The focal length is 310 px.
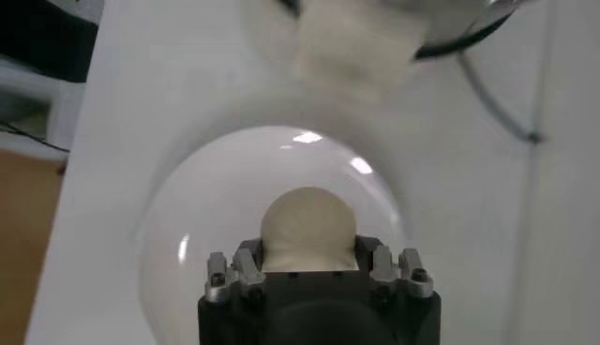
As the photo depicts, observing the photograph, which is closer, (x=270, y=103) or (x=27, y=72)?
(x=270, y=103)

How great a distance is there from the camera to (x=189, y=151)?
376 mm

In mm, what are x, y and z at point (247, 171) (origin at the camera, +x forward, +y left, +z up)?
(376, 67, 9)

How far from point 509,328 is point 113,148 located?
0.580 meters

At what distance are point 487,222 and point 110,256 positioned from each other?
49.5 cm

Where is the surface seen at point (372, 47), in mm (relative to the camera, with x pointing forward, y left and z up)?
(208, -48, 89)

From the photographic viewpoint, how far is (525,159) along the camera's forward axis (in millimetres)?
448

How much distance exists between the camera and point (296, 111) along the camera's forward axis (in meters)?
0.400

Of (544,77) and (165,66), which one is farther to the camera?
(544,77)

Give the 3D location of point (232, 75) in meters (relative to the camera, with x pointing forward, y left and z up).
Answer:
(0.389, 0.087, 0.130)

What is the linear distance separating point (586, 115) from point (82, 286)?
71.8 cm

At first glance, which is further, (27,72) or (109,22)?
(27,72)

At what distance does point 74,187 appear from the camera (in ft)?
1.160

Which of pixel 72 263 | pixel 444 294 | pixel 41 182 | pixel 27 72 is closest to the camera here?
pixel 72 263

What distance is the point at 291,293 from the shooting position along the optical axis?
0.149 metres

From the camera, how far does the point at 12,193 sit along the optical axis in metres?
1.006

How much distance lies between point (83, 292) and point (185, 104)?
24.7 centimetres

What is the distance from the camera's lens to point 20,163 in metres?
1.011

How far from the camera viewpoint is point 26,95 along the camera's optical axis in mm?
833

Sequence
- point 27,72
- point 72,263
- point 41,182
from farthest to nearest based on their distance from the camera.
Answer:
point 41,182 > point 27,72 > point 72,263

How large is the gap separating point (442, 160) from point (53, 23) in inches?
36.97

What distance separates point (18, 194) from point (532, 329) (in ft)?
4.592

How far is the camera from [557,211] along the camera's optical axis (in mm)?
452
